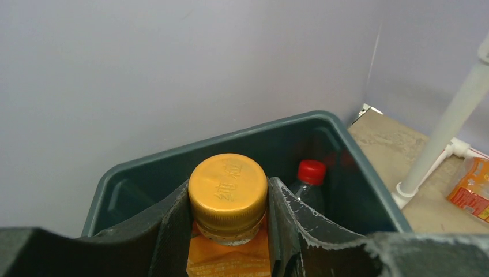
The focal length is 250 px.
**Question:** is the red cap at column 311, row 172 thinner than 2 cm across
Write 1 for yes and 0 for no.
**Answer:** 0

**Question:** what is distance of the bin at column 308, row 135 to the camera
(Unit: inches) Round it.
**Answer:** Around 11 in

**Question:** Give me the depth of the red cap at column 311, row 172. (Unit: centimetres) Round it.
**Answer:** Around 29 cm

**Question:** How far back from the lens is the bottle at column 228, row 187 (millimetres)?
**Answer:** Around 113 mm

